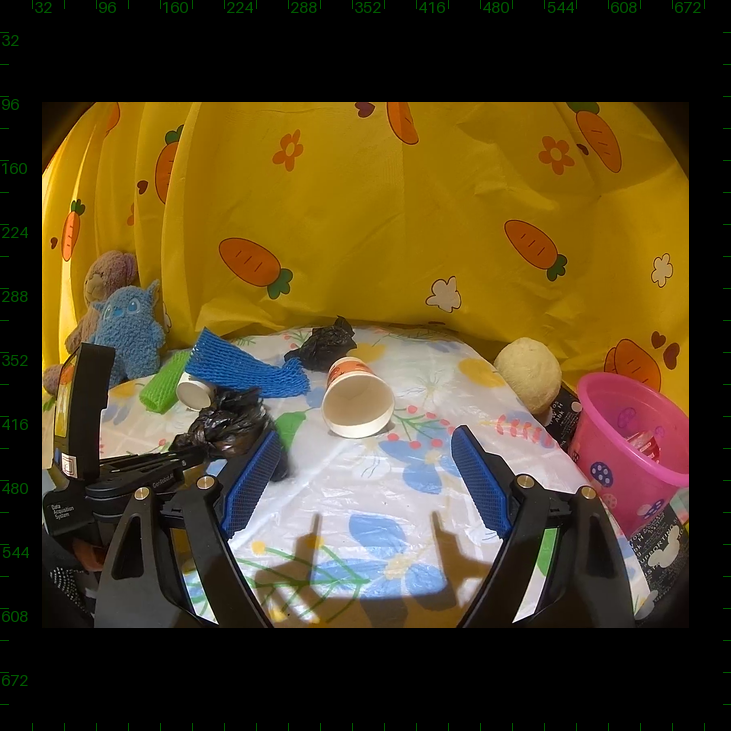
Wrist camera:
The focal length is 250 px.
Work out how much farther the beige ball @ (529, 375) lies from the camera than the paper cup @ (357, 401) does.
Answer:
Just about 105 mm.
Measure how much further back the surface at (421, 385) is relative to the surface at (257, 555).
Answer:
My estimate is 190 mm.
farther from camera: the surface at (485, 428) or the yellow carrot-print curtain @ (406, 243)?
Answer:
That would be the yellow carrot-print curtain @ (406, 243).
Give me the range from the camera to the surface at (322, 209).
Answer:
331 mm or so.
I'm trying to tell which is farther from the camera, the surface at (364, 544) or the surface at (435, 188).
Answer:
The more distant is the surface at (435, 188).
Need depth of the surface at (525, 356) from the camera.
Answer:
368 mm or so.
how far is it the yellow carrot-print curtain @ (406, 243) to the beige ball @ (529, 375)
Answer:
About 291 mm.
